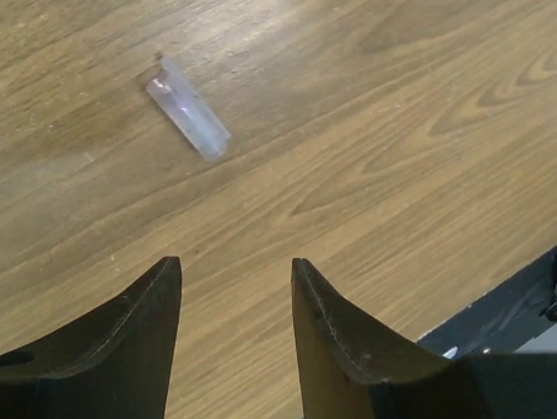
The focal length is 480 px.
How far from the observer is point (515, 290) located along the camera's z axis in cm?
42.5

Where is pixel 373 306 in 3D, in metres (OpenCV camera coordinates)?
(0.064, 0.066, 0.329)

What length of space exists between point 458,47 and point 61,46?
0.621 feet

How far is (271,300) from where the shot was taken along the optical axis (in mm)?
273

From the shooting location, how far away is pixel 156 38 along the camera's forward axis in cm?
17.1

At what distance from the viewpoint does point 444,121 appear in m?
0.270

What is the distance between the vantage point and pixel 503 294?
0.417 metres

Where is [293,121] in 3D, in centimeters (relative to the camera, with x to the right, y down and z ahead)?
(0.7, -4.0, 21.9)

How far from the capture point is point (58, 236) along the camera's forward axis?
190 millimetres

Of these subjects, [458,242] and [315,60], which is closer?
[315,60]

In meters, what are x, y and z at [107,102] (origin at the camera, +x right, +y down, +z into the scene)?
(-0.063, -0.039, 0.174)

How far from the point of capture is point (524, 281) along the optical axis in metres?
0.425

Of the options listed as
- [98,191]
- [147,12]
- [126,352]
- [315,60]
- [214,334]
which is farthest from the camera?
[214,334]

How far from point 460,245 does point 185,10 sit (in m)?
0.255

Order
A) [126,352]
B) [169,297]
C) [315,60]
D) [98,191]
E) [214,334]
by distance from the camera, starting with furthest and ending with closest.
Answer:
[214,334] > [315,60] > [98,191] > [169,297] > [126,352]

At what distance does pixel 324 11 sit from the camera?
0.200m

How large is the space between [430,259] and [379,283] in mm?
43

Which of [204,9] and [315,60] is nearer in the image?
[204,9]

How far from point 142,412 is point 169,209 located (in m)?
0.124

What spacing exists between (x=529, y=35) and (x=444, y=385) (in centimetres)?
28.7

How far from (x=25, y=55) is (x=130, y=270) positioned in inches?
4.01

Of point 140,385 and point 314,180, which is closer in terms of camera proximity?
point 140,385

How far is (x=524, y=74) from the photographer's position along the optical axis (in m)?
0.284
